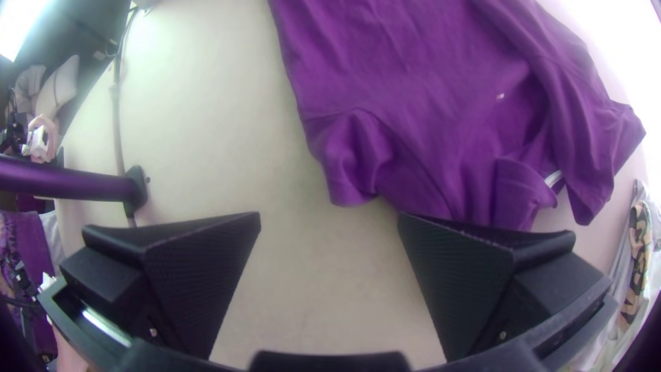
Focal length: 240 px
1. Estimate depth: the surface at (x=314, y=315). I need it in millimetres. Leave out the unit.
159
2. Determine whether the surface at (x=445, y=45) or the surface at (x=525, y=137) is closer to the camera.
surface at (x=525, y=137)
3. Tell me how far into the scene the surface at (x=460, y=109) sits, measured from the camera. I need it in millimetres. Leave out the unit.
140
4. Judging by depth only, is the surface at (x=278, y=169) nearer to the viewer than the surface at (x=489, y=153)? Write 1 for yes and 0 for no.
0
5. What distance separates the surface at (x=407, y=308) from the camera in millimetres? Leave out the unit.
151
